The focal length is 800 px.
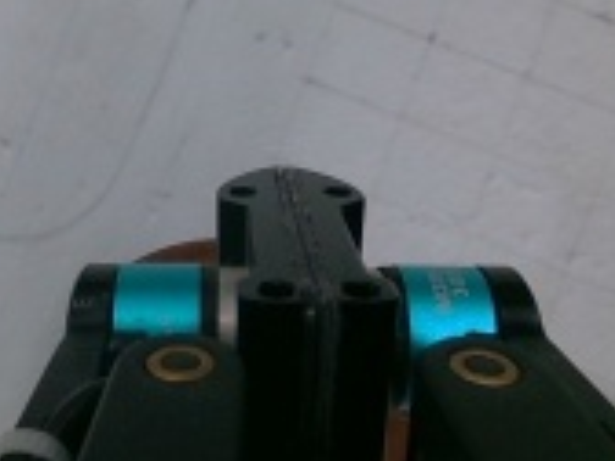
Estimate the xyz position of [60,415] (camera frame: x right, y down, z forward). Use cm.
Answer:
(-2.1, 1.6, 6.5)

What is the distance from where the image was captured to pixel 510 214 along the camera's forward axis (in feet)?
0.623

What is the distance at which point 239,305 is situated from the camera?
0.235 ft

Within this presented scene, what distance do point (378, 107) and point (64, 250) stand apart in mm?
81

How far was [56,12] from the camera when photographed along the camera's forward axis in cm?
18.1

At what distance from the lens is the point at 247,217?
8.6 centimetres

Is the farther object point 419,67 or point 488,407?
point 419,67

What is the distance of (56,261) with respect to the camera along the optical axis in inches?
7.13

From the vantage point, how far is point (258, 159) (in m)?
0.185

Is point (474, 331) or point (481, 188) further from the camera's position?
point (481, 188)

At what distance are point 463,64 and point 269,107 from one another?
4.6 cm

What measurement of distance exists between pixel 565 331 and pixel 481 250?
0.086 ft

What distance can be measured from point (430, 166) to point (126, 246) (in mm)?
73

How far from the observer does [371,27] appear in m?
0.187

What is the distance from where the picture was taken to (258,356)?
0.238 ft

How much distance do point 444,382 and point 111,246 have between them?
5.05 inches

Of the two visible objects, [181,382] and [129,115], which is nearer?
[181,382]

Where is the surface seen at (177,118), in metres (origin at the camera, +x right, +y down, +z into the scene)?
(-0.031, -0.026, 0.183)

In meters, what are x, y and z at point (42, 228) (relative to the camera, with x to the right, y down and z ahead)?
(-0.062, 0.000, 0.181)

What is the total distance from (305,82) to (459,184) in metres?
0.043

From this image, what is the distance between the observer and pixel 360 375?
7.4 cm
